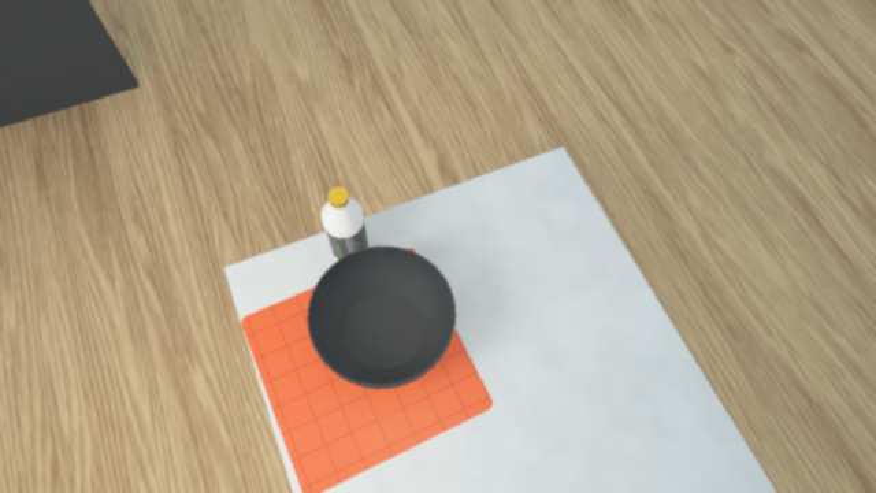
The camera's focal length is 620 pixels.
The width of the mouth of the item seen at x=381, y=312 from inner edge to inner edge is 8.6 in.
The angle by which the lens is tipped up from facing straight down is 26°.
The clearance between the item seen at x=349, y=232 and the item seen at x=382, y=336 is 0.6 in.
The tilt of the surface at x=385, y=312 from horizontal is 0°.
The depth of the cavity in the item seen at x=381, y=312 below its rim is 3.1 in.
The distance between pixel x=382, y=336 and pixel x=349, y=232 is 7.1 in.
